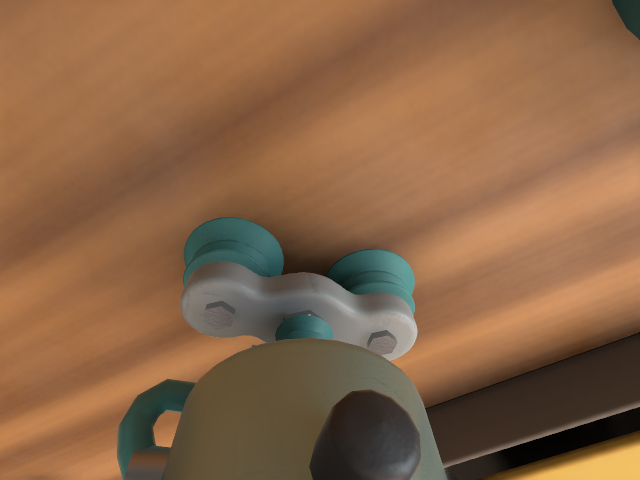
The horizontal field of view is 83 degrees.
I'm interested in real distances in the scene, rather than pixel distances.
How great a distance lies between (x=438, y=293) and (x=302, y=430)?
0.09m

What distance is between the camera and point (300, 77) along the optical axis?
0.09 metres

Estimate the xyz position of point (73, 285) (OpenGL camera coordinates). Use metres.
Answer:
(-0.084, -0.016, -0.125)

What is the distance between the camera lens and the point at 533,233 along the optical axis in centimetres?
12.2

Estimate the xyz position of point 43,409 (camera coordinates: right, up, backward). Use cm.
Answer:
(-12.0, -7.4, -15.8)

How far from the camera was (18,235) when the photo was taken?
11.4cm

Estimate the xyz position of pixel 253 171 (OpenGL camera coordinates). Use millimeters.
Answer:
(-19, 20, -106)

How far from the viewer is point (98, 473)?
7.36 inches

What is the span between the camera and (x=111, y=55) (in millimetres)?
89

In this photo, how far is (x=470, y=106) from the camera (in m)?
0.10

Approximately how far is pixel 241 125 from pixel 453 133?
2.34 inches

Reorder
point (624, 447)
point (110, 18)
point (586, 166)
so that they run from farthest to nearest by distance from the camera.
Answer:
point (624, 447) > point (586, 166) > point (110, 18)

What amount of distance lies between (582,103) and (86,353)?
0.615 ft

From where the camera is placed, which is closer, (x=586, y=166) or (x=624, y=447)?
(x=586, y=166)

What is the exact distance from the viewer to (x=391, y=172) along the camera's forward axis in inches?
4.27

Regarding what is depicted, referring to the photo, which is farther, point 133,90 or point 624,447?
point 624,447

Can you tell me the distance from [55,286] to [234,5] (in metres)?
0.11

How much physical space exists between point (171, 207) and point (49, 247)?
0.142 feet

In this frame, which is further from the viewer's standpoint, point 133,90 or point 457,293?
point 457,293

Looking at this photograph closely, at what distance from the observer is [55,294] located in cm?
12.6

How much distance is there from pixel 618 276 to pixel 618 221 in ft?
0.08

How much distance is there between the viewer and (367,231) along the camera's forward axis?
0.12 m

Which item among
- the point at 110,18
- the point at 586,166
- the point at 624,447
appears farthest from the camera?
the point at 624,447
